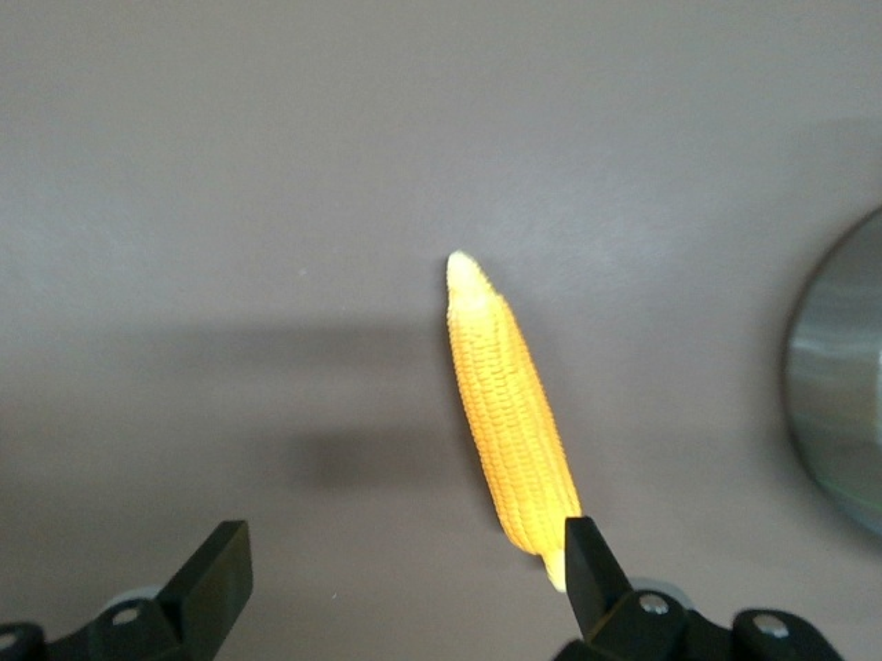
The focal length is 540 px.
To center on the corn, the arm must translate right.
